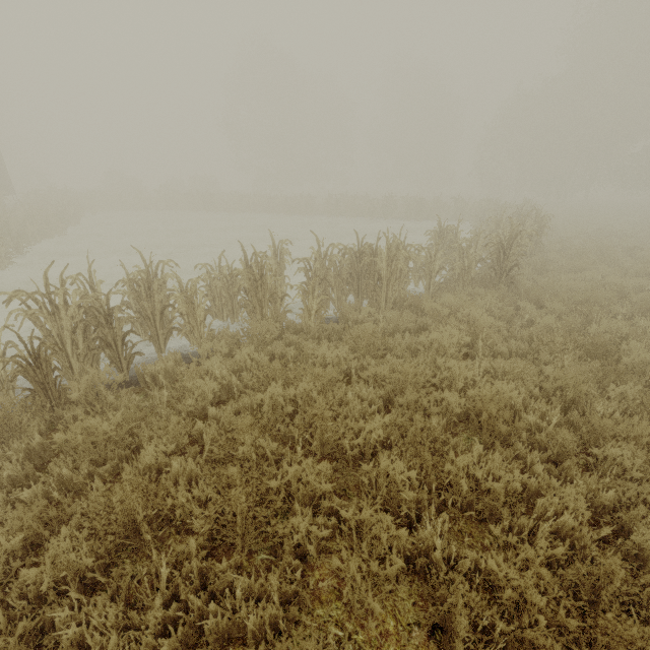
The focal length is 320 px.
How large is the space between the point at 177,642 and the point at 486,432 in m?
3.60

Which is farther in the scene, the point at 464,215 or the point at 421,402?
the point at 464,215

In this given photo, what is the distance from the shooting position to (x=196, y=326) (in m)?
5.90

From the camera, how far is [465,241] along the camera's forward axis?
934 centimetres

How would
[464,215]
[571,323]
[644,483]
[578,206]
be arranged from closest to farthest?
[644,483] < [571,323] < [464,215] < [578,206]

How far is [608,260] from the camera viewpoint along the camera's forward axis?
1162cm

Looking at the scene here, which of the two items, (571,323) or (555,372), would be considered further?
(571,323)

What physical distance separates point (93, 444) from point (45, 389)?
3.38 feet

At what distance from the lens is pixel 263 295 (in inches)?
254

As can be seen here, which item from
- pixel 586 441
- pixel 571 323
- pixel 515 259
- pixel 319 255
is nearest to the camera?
pixel 586 441

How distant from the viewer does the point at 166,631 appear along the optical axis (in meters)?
2.45

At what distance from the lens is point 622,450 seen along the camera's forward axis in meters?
3.63

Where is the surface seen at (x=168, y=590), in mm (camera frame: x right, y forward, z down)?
(-1280, 2650, 2166)

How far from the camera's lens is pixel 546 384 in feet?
15.4

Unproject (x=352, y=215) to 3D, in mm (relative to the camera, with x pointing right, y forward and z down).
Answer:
(2452, 28531, -9585)

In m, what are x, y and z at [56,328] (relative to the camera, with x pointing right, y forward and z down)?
(-4.00, 4.84, 0.05)

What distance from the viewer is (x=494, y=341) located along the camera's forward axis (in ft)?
19.4

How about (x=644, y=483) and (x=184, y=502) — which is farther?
(x=644, y=483)

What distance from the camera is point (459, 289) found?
25.8 feet
